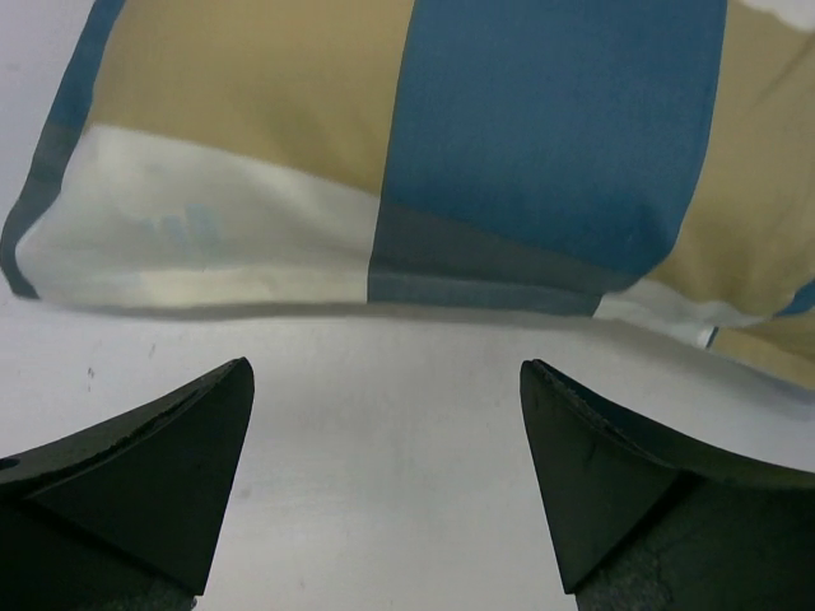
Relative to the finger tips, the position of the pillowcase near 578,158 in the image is higher.
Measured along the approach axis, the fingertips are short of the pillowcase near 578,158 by 15.0cm.
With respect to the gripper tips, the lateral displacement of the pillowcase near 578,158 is 9.7cm to the right.
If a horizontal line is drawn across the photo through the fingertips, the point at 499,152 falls above it.
